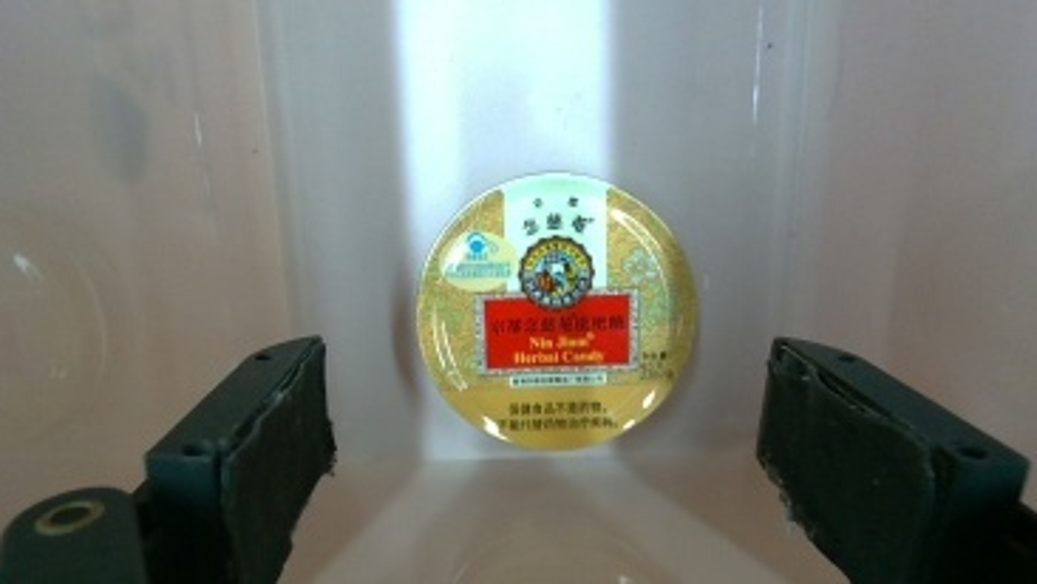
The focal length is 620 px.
[request] Does the round candy tin have a width larger than 3 centimetres?
[1] Yes
[2] No
[reply] 1
[request] Estimate the distance from the camera to the round candy tin.
[1] 21 centimetres
[2] 11 centimetres
[3] 15 centimetres
[reply] 3
[request] Measure how far the red label at pixel (x=576, y=338) and the round candy tin at pixel (x=559, y=304) are from each other. A rough figure will do.
[reply] 1 centimetre.
